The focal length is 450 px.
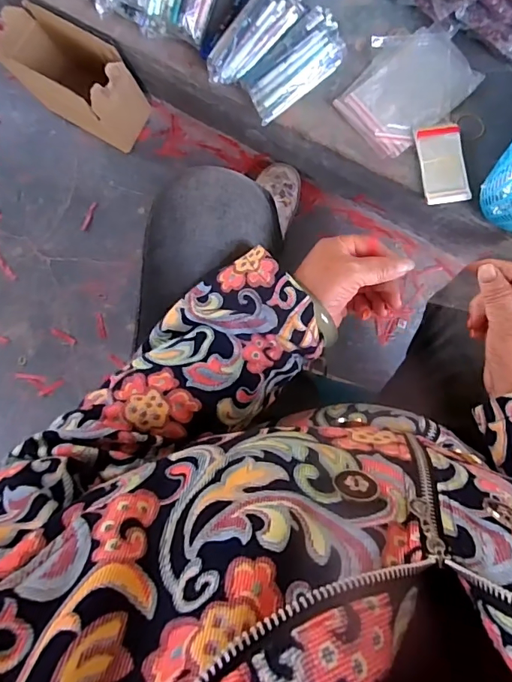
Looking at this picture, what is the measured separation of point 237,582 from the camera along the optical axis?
0.195 metres

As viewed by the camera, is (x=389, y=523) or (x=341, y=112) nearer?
(x=389, y=523)

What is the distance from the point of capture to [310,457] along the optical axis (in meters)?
0.263

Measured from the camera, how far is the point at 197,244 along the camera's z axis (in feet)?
1.232

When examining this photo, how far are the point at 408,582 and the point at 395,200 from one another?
643 mm

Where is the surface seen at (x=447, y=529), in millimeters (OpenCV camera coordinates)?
(96, 92, 231)

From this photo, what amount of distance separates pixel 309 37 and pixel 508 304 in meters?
0.511

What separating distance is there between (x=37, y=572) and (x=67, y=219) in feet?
2.668

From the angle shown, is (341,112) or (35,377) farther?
(35,377)

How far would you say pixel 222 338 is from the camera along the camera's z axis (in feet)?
1.154

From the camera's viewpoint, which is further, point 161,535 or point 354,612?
point 161,535

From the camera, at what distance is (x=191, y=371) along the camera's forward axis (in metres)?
0.342

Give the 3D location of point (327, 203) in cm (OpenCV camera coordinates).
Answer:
(14.3, -27.3, 85.6)

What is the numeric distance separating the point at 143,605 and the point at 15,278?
85.7 cm

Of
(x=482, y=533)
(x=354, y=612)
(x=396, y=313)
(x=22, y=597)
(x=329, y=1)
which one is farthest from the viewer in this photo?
(x=396, y=313)

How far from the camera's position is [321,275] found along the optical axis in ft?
1.181

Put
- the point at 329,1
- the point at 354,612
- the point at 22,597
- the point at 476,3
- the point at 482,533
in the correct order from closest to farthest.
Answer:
1. the point at 354,612
2. the point at 22,597
3. the point at 482,533
4. the point at 476,3
5. the point at 329,1

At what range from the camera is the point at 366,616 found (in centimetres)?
15.9

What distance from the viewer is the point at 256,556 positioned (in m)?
0.206

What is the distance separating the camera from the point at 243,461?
260 mm

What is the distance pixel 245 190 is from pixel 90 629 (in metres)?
0.326

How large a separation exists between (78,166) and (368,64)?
58.4cm

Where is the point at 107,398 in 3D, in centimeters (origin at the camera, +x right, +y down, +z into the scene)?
(-10.7, 4.0, 34.3)
